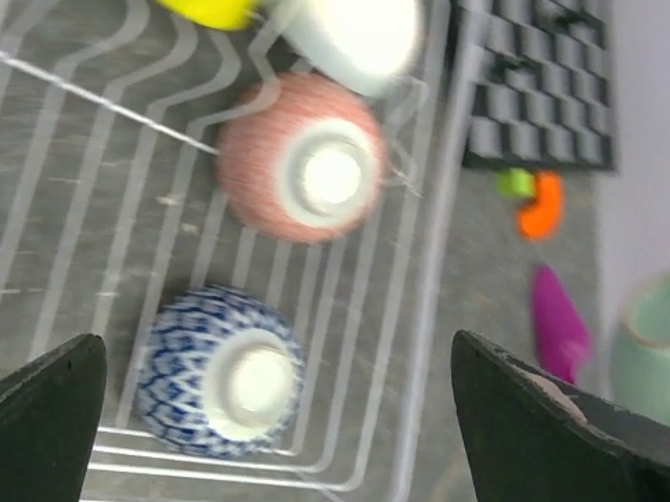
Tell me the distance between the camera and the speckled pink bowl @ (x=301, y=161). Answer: 14.1 in.
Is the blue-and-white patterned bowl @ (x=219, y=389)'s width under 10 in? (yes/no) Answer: Yes.
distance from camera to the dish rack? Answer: 14.5 in.
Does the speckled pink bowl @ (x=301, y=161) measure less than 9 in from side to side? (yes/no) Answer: Yes.
